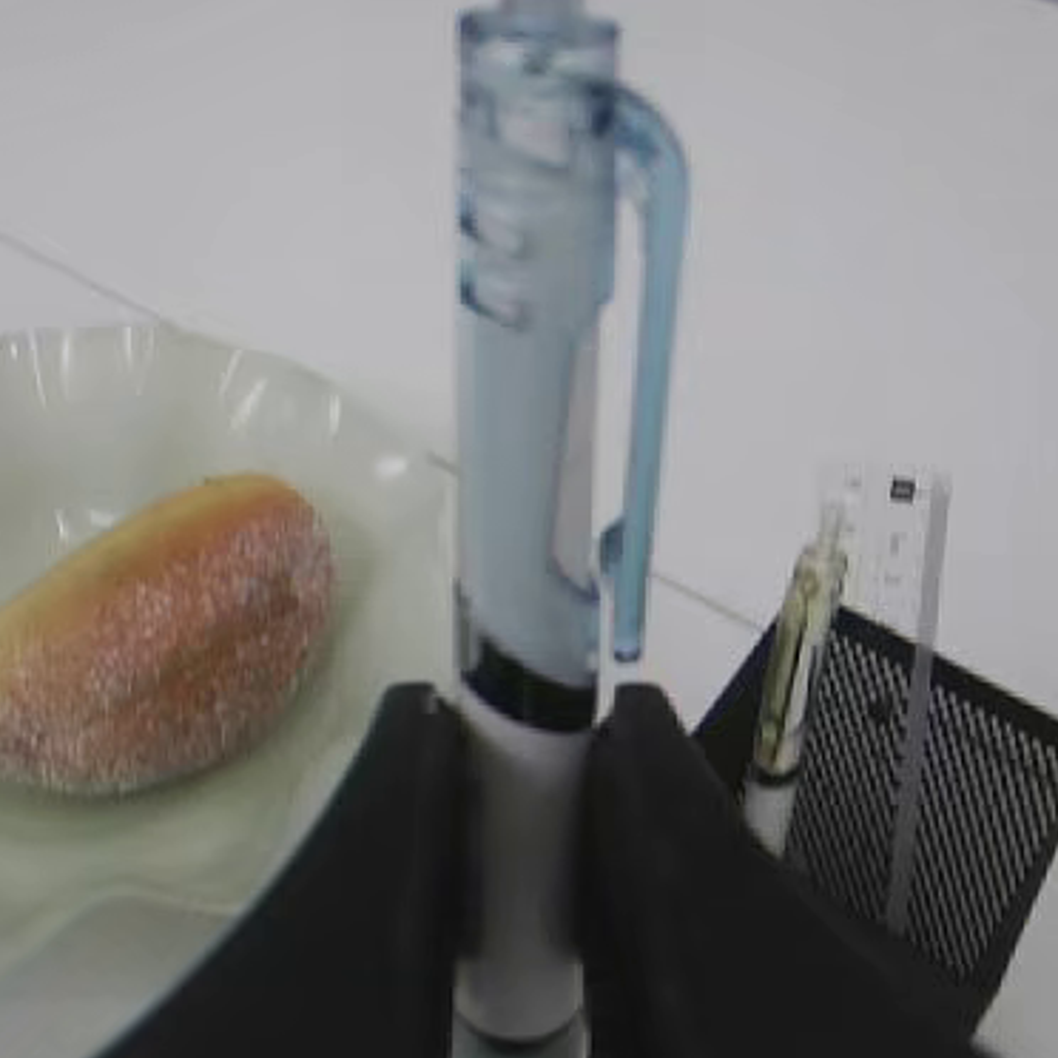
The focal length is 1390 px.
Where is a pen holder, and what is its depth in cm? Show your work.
Pixel: (1008, 769)
Edges: (800, 776), (1043, 879)
Apparent span = √((1043 - 800)² + (879 - 776)²) = 264 px
True span ≈ 5.9 cm
Distance = focal length · true span / apparent span = 1390 · 5.9 / 264 = 31.1 cm
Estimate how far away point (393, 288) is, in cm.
58.5
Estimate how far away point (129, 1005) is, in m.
0.347
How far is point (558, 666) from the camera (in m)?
0.109
